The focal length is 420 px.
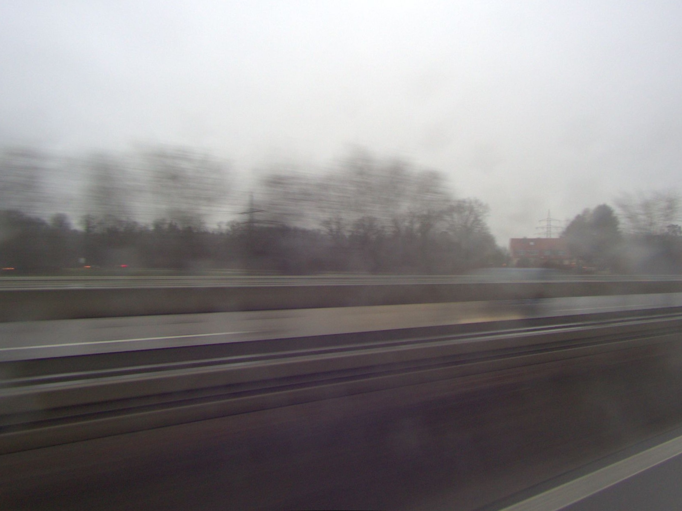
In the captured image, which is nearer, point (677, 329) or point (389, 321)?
point (389, 321)

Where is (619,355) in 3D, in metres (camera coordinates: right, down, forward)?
(4.33, 1.50, 6.53)

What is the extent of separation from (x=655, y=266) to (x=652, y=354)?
43.0 metres

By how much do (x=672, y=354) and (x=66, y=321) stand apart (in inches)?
295

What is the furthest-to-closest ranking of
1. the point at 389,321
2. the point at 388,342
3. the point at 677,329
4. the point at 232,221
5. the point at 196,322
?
the point at 232,221 → the point at 677,329 → the point at 389,321 → the point at 388,342 → the point at 196,322

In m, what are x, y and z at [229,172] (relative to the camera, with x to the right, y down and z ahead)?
(-5.50, -3.97, 20.83)

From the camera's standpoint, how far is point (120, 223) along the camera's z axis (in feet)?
61.0

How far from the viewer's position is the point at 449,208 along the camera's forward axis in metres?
26.7

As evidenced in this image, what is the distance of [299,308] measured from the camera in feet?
10.5

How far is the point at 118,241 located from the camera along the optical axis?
59.2 feet

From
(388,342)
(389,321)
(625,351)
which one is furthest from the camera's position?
(625,351)

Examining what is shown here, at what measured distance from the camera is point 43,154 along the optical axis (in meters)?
16.9

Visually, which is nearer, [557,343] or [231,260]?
[557,343]

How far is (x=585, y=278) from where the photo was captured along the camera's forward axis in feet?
17.1

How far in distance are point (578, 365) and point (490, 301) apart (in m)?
2.67

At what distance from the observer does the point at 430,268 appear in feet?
88.0

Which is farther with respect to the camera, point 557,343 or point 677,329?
point 677,329

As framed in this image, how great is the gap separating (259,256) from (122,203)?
652 centimetres

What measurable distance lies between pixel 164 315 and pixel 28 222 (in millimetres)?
17796

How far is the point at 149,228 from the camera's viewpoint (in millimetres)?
18543

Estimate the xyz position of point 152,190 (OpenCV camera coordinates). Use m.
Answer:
(-9.49, -3.18, 21.12)

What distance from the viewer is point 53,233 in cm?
1716

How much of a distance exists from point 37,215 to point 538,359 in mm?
18918
